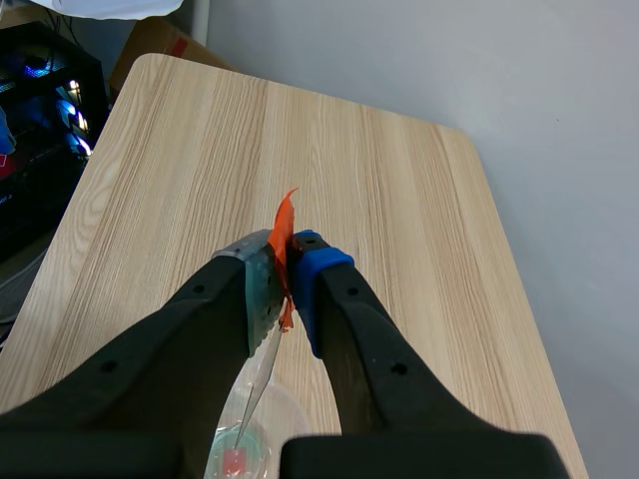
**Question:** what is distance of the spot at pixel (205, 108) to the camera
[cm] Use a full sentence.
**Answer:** The distance from the camera to the spot at pixel (205, 108) is 58 cm.

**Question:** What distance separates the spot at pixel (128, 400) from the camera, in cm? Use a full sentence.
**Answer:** The camera is separated from the spot at pixel (128, 400) by 6 cm.

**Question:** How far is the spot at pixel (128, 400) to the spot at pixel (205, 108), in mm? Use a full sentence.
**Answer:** The vector from the spot at pixel (128, 400) to the spot at pixel (205, 108) has a length of 587 mm.

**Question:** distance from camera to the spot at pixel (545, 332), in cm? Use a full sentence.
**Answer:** The z-distance from the camera to the spot at pixel (545, 332) is 94 cm.

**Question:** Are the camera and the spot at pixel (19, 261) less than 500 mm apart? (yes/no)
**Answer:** no

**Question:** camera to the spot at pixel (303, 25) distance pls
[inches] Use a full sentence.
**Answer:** In this image, the depth of the spot at pixel (303, 25) is roughly 32 in.

